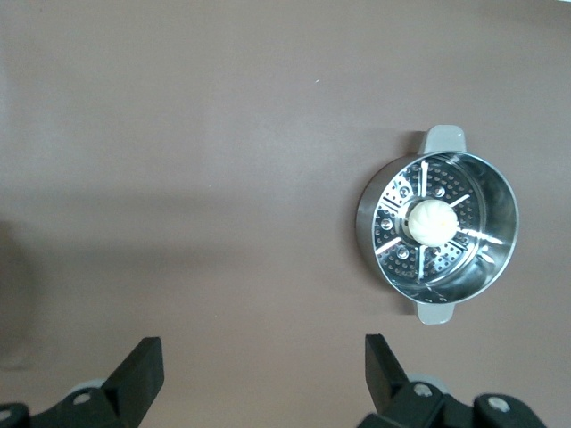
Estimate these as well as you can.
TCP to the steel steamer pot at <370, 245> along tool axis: 35.0 cm.
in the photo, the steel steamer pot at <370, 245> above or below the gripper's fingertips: Above.
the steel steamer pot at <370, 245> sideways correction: Right by 13.8 cm.
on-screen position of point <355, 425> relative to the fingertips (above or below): Below.
